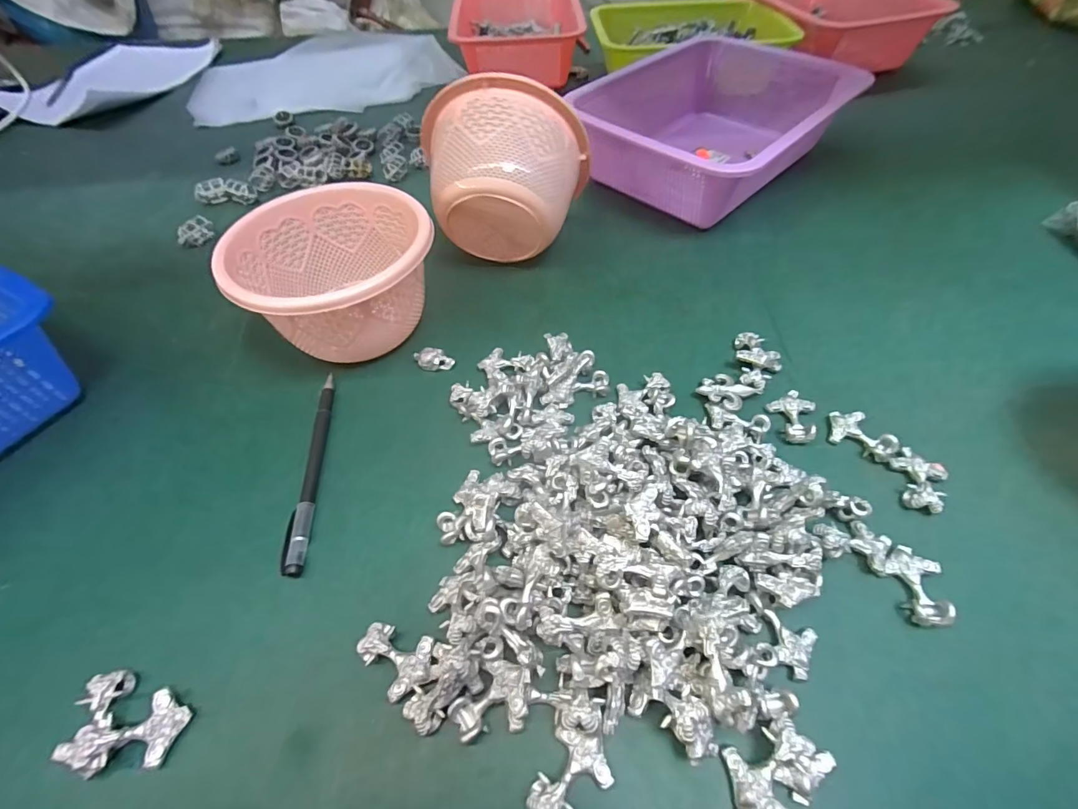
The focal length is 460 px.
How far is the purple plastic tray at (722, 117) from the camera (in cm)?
52.4
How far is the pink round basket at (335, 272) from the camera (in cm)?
37.1
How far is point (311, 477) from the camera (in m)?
0.309
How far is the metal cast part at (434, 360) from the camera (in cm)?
36.8
